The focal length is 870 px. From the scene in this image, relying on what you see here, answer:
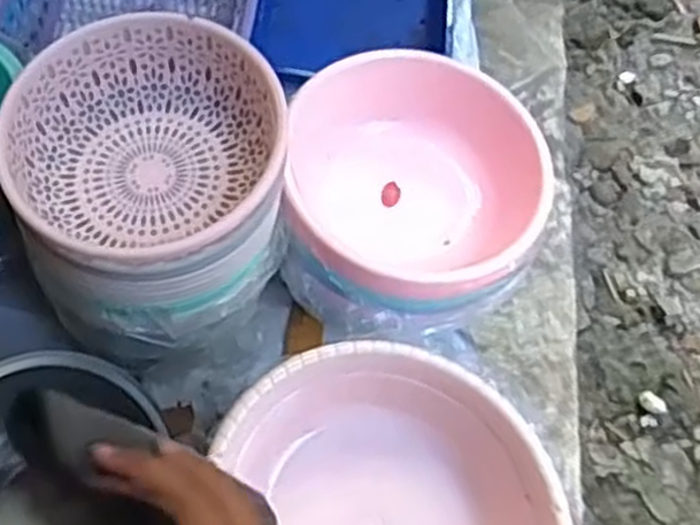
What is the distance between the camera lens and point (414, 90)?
895 mm

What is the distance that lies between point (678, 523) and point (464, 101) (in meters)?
0.814

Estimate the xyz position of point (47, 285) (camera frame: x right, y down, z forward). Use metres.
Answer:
(-0.296, 0.024, 0.818)

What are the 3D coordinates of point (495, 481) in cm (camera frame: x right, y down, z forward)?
(9.8, 15.5, 68.9)

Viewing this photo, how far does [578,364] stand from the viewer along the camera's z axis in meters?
1.499

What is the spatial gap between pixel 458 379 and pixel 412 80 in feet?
1.159

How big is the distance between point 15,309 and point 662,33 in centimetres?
139.5

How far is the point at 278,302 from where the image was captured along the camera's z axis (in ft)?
3.232

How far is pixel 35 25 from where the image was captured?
1076 millimetres

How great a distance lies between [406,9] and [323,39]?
4.97 inches

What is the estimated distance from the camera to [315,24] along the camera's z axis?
1148 millimetres

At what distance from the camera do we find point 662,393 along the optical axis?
59.75 inches

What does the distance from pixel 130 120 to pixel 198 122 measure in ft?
0.212

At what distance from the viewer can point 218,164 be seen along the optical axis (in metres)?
0.792

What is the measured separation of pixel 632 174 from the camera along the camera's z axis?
1686mm

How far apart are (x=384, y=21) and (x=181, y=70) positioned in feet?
1.498

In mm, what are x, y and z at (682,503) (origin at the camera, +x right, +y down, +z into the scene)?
(456, 335, 1427)

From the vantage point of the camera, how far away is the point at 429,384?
66.9 cm
